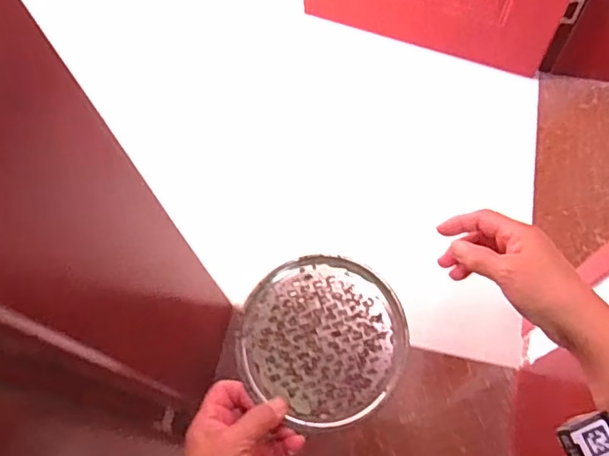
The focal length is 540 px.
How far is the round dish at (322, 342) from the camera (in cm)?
46.5
